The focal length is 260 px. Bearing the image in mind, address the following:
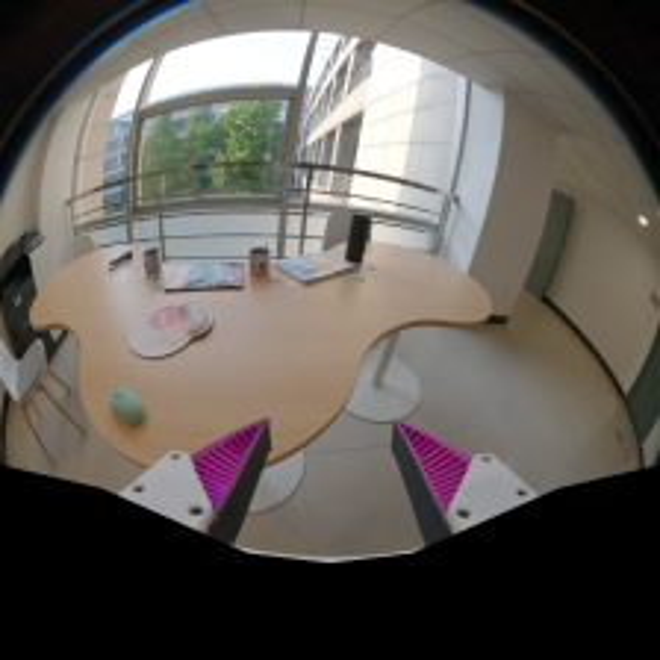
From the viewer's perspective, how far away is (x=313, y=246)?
2.24m

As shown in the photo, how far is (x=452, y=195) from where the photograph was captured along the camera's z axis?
6.658 feet

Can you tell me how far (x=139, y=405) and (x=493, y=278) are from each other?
2688mm

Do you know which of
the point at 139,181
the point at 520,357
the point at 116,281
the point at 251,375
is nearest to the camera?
the point at 251,375

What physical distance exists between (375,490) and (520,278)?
2.50 metres

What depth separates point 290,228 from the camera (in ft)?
7.00

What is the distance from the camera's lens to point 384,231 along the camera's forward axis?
2357mm

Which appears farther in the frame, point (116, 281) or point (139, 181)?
point (139, 181)

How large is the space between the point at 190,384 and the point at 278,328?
0.882 ft

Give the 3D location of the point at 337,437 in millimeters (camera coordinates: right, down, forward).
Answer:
(35, 549, 1228)

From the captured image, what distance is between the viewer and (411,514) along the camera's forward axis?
90.2 centimetres

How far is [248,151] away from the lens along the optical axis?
1689mm

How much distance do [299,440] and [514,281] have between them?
2730mm

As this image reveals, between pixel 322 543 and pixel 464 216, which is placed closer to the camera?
pixel 322 543

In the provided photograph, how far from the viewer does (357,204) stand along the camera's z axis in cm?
218.1

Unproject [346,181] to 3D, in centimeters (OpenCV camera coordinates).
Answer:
(13.5, -126.8, 195.1)

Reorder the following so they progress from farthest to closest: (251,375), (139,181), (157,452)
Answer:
(139,181)
(251,375)
(157,452)

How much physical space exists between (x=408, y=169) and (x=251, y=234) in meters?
1.93

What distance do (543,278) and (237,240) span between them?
4902 mm

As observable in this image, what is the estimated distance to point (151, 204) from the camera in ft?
5.72

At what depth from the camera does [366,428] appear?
4.223 feet

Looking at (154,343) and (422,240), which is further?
(422,240)

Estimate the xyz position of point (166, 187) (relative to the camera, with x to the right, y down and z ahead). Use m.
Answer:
(-1.457, -1.261, 1.665)
